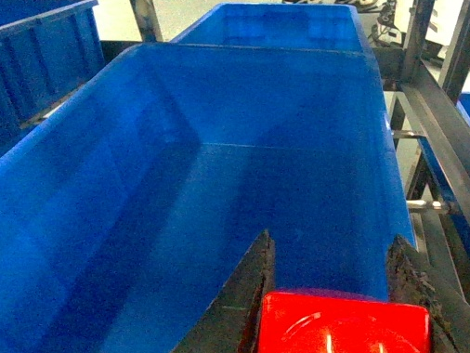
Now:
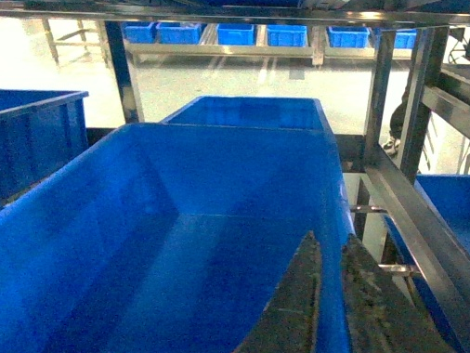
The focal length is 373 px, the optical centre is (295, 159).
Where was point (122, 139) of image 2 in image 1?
[131, 64]
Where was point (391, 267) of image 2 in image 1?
[426, 203]
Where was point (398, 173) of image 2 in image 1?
[440, 94]
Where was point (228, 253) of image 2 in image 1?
[254, 189]
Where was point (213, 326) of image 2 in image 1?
hidden
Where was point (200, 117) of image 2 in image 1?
[219, 29]
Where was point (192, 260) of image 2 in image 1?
[217, 196]
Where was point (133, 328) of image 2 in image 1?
[159, 270]
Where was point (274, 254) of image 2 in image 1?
[304, 191]
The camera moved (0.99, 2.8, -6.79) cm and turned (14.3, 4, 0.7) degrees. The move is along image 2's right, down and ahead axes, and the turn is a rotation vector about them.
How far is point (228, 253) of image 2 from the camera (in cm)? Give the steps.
In image 1: (254, 189)
Lens distortion: small
Without the rotation = (254, 189) rotated by (-14.3, -4, -0.7) degrees = (225, 288)
Parallax in y = 288 − 253 = 35 px
Pixels from centre = 288 − 159 = 129 px
Depth = (focal length × move down − pixels from centre × move ahead) ÷ parallax = (373 × 2.8 − 129 × (-6.79)) ÷ 35 = (1044.4 − (-875.91)) ÷ 35 = 1920.31 ÷ 35 = 54.9 cm
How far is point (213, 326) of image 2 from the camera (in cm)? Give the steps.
In image 1: hidden, so can't triangulate
Depth ≈ 43.6 cm
